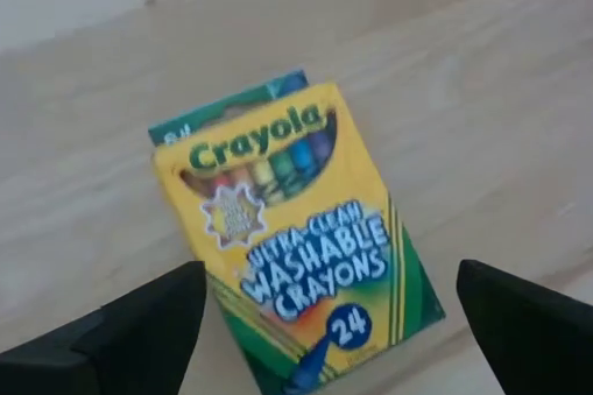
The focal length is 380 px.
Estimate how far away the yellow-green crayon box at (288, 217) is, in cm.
13.2
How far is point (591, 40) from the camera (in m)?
0.20
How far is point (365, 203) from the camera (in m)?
0.14
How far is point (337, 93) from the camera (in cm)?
14.1
